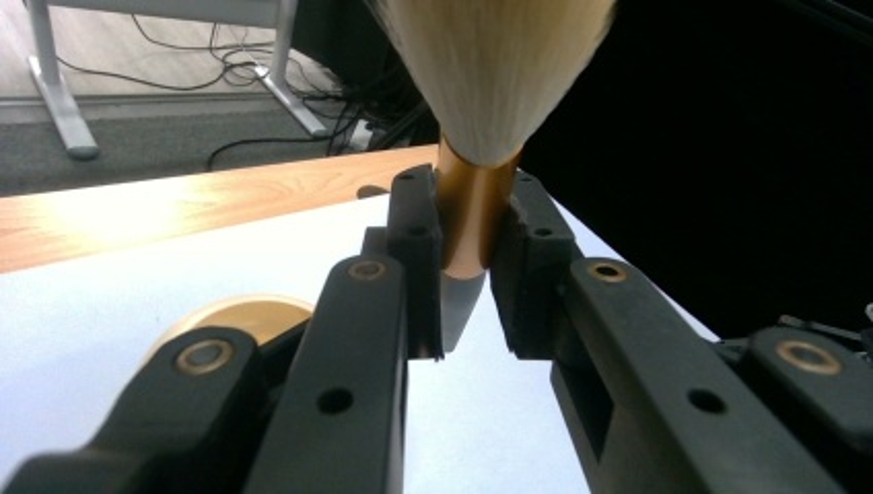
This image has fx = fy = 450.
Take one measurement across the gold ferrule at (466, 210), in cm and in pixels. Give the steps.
Real size ≈ 1.5 cm
Endpoints: (437, 204), (501, 218)
Size in the image = sqrt((501 - 437)^2 + (218 - 204)^2) = 66 px
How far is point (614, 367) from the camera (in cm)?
6.4
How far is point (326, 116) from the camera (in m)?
1.88
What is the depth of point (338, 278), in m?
0.08
